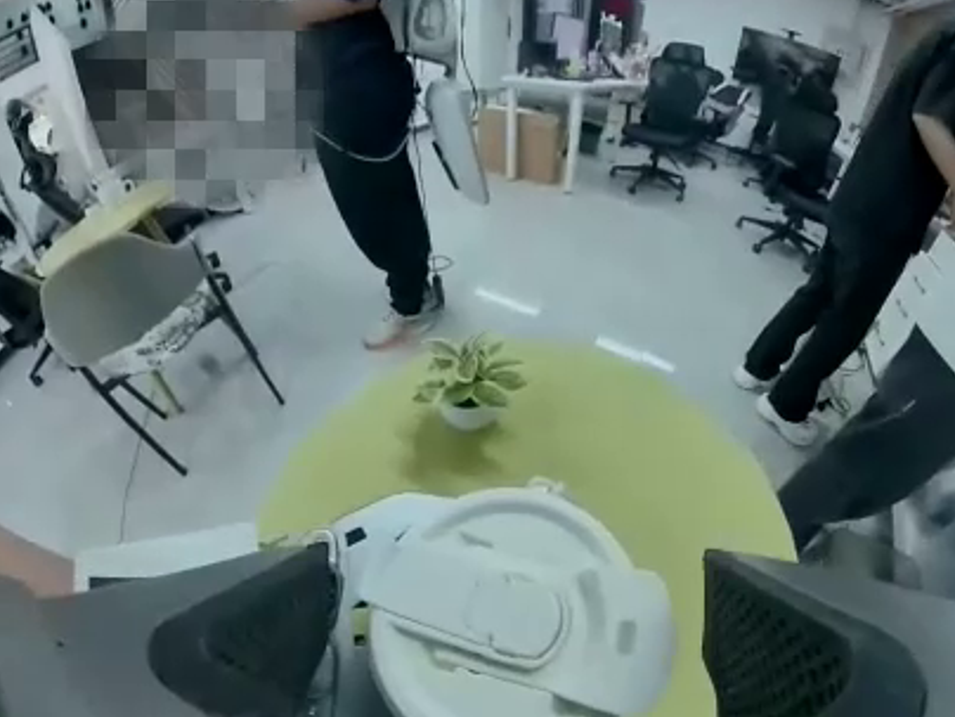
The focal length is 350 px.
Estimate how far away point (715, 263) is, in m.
1.898
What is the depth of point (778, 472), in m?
1.073
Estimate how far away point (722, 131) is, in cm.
294.1
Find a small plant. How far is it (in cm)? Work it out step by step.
Location: (471, 375)
Edges: (429, 370), (516, 370)
Apparent span = 516 - 429 = 87 px
True span: about 7.6 cm
Depth = focal length * true span / apparent span = 350 * 7.6 / 87 = 30.6 cm
